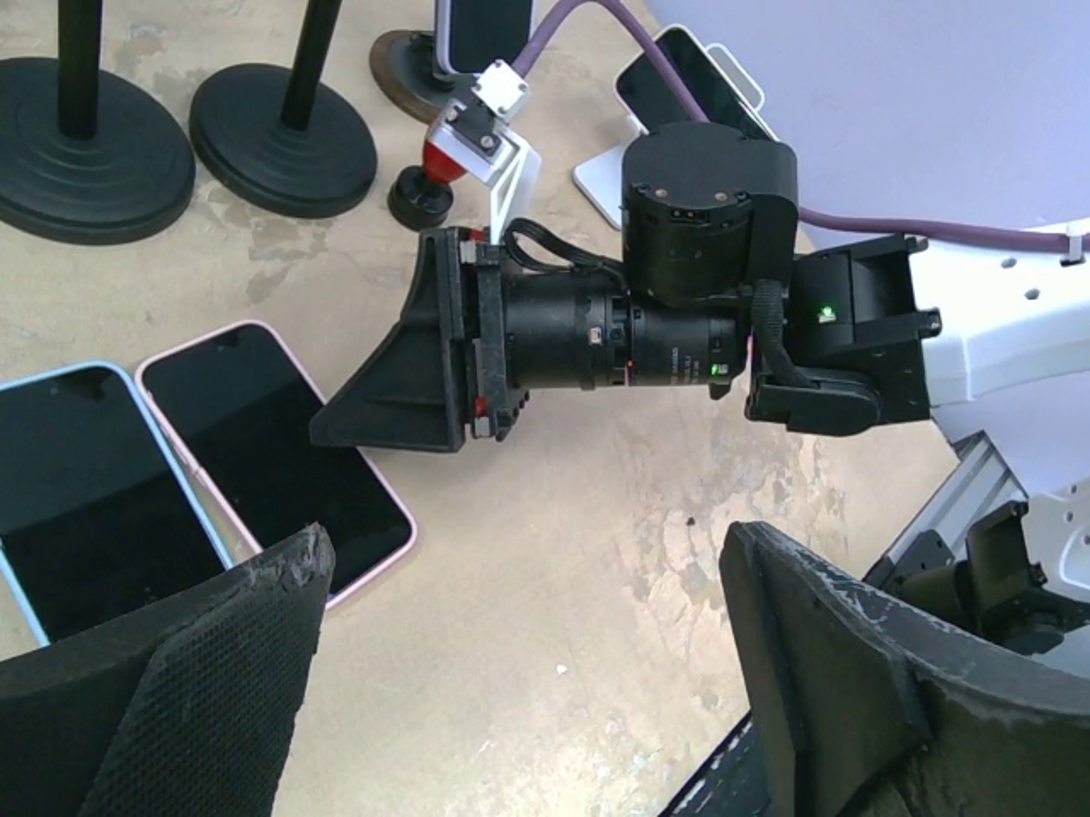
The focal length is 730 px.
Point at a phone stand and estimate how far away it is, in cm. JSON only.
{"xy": [65, 152], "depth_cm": 36.7}
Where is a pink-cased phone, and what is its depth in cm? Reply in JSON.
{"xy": [169, 433], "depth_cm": 34.4}
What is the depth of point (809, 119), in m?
0.789
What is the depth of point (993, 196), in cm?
69.2
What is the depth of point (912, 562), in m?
0.614
